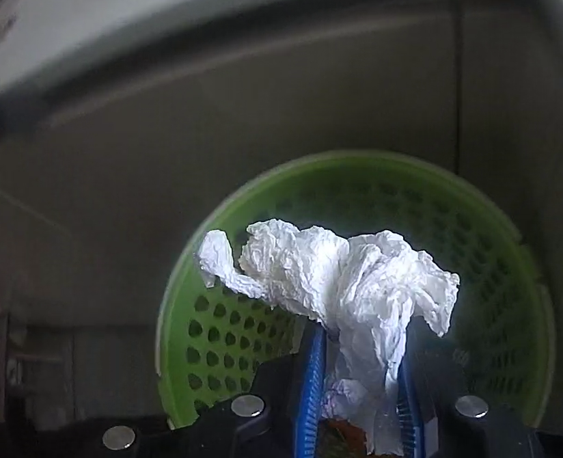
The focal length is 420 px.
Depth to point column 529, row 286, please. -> around 0.234m
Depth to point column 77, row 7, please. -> around 0.243m
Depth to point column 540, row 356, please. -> around 0.220m
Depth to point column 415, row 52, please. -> around 0.220m
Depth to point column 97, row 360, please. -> around 1.010m
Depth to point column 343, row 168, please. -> around 0.298m
